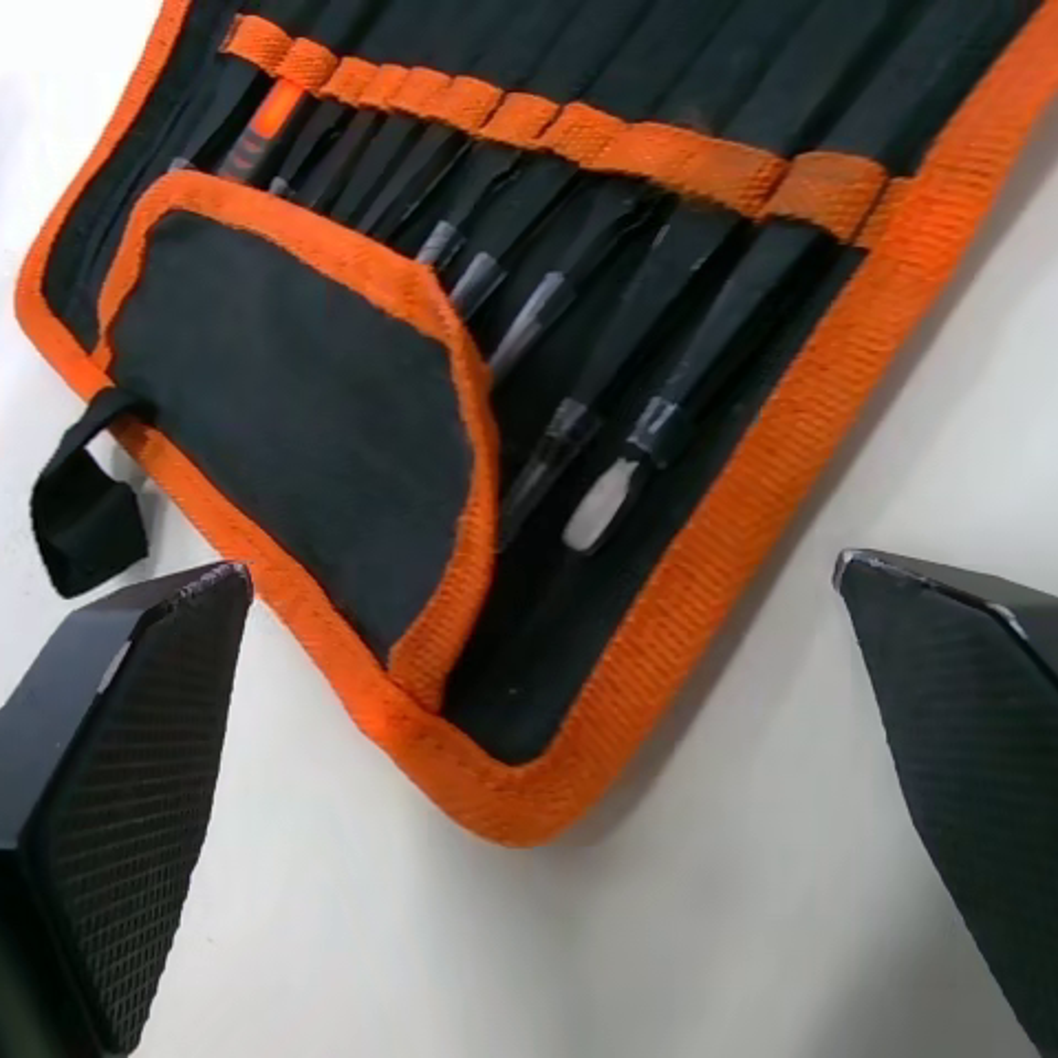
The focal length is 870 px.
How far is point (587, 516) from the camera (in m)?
0.115
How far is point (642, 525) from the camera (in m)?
0.111
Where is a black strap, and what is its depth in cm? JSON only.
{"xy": [89, 527], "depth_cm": 17.2}
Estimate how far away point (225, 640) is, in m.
0.095
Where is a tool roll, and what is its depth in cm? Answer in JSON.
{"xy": [490, 309], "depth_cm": 13.8}
